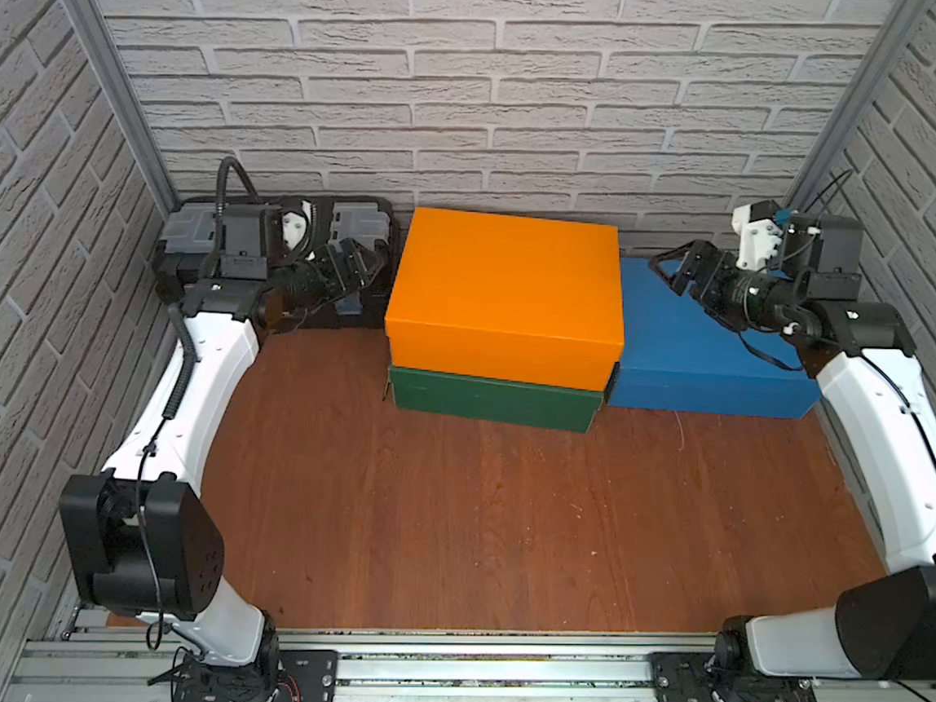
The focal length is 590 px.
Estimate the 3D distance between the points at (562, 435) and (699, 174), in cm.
56.2
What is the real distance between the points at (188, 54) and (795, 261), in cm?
90.4
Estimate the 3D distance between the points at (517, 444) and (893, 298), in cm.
61.5
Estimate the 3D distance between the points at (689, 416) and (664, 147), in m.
0.479
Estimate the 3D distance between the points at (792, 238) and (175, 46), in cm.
90.7
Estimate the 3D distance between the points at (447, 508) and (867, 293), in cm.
75.9
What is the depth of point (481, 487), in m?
0.927
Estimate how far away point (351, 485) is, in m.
0.927
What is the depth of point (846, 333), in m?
0.519
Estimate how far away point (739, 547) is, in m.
0.874
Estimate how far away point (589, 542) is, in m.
0.879
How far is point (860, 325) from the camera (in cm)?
52.2
